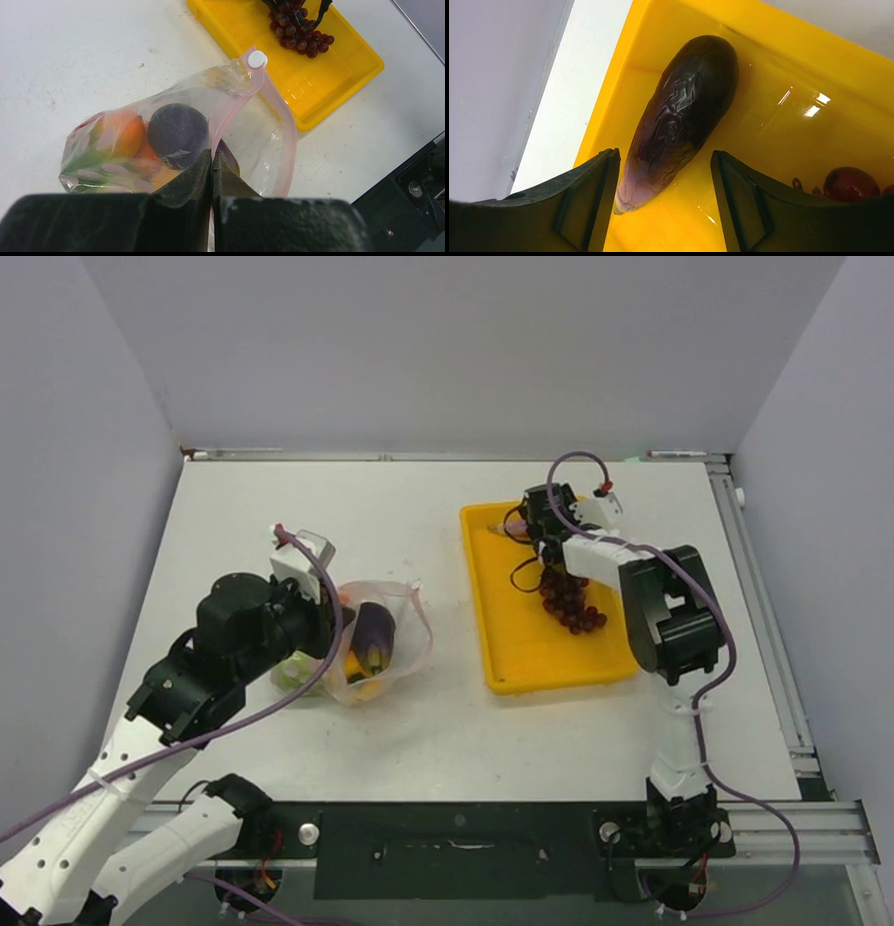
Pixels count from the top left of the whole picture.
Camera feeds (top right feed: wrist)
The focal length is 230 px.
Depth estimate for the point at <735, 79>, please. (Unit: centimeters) 12.3 cm
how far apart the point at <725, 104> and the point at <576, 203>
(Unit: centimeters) 8.5 cm
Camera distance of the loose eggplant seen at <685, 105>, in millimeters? 111 mm
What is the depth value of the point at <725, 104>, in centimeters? 12.2 cm
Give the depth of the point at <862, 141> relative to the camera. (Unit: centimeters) 11.0 cm
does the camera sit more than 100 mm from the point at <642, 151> Yes
